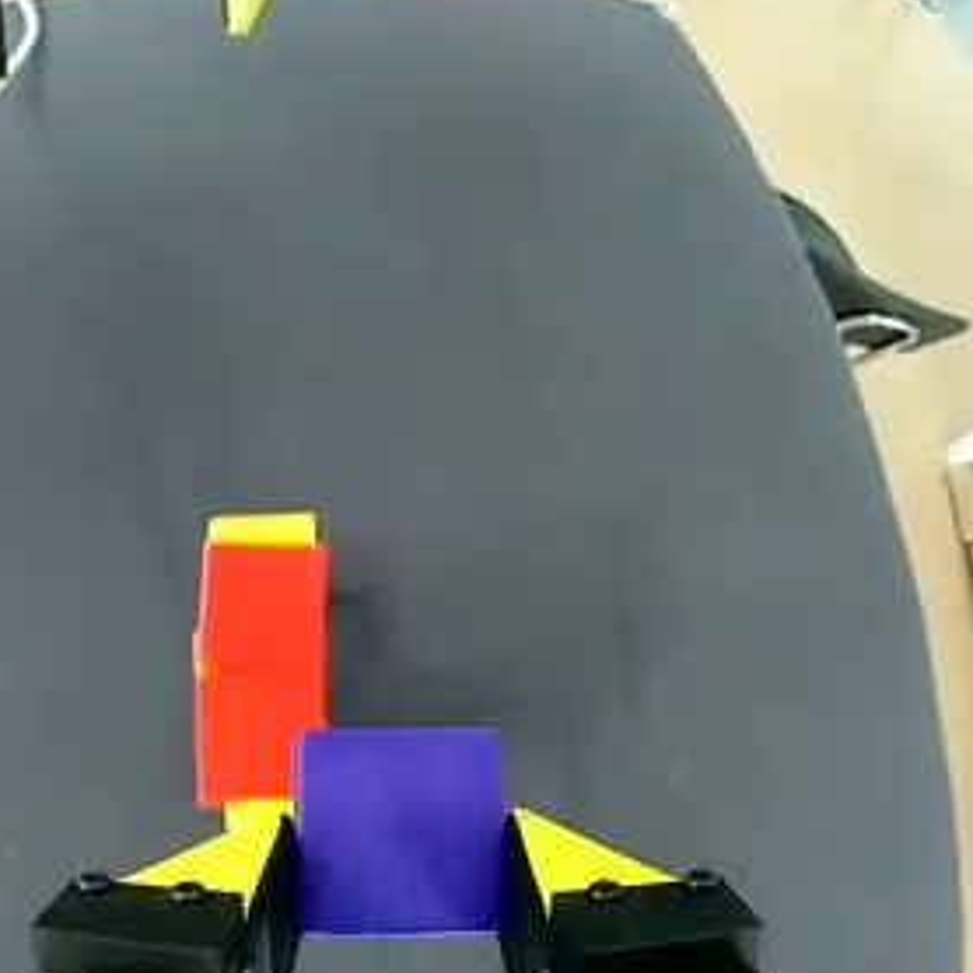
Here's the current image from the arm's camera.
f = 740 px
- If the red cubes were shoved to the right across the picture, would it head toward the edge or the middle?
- The middle.
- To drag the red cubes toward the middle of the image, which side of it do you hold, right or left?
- Right.
